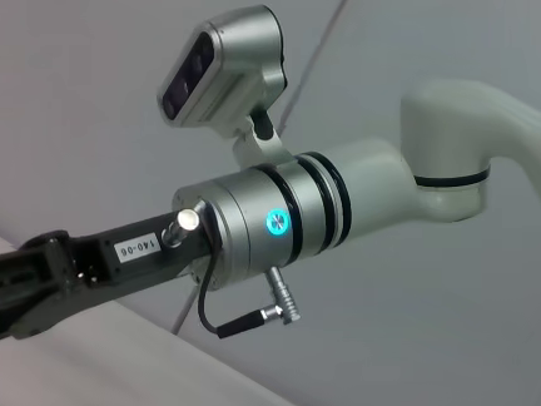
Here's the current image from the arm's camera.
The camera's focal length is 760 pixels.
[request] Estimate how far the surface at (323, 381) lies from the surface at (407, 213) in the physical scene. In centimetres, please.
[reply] 37.8 centimetres
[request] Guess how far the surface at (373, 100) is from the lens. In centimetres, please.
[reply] 82.7 centimetres
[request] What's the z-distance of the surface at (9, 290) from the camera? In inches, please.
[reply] 15.1 inches
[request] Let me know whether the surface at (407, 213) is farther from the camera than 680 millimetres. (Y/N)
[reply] N
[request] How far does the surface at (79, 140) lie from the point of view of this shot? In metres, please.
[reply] 0.904 metres
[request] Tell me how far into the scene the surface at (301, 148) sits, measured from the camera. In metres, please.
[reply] 0.841 metres
